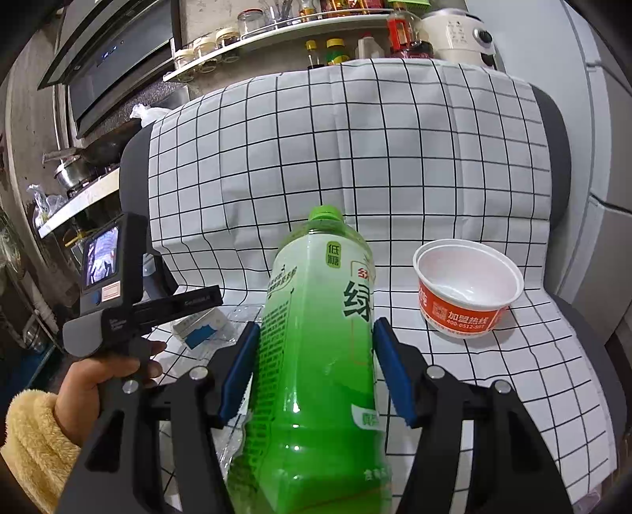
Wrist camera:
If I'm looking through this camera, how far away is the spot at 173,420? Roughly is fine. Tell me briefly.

The camera is 51 mm from the spot at 173,420.

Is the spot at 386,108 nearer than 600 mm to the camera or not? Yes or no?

yes

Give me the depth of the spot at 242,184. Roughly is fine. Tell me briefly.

I'd say 314 mm.

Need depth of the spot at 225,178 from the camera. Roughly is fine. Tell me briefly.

It's 316 mm away.

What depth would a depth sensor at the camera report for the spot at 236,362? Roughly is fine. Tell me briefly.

84 mm.

